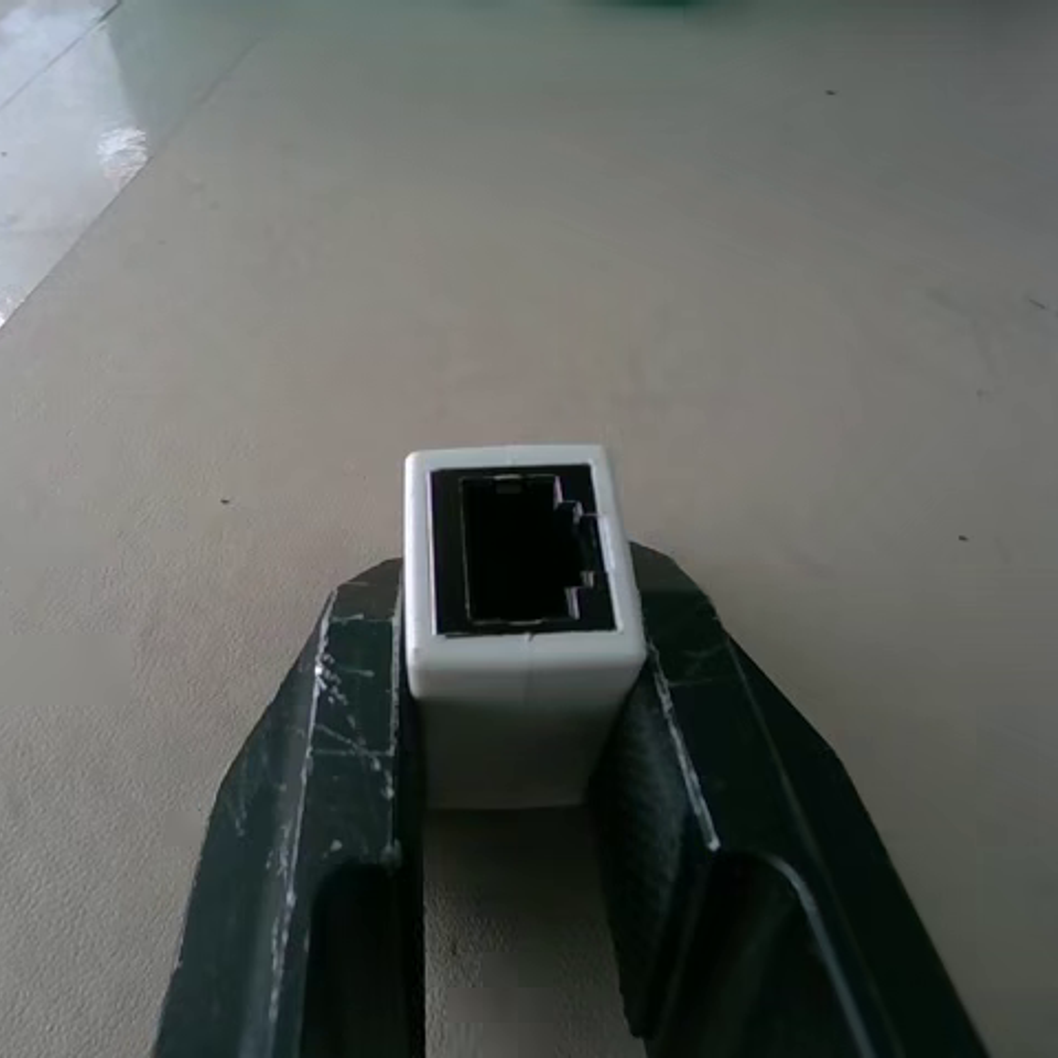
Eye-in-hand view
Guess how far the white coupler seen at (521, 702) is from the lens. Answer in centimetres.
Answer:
Depth: 7 cm.
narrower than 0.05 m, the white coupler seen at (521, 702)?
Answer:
Yes
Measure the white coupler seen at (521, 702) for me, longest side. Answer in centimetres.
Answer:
3 cm, roughly.
